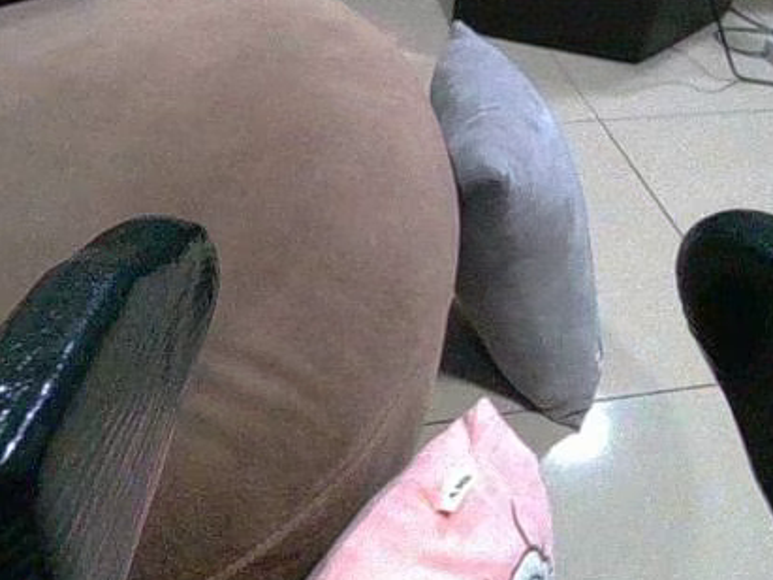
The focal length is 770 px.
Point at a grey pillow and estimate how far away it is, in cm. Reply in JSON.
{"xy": [527, 290], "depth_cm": 75.5}
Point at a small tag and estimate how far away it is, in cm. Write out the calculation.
Pixel: (456, 484)
Opposite edges: (440, 512), (468, 468)
Apparent span = sqrt((468 - 440)^2 + (512 - 468)^2) = 52 px
Actual span ≈ 3.1 cm
Distance = focal length * actual span / apparent span = 770 * 3.1 / 52 = 45.9 cm
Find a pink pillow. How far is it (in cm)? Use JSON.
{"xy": [448, 550], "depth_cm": 41.2}
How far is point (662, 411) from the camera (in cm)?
88.1
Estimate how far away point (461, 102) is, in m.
0.73
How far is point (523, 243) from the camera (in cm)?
70.8
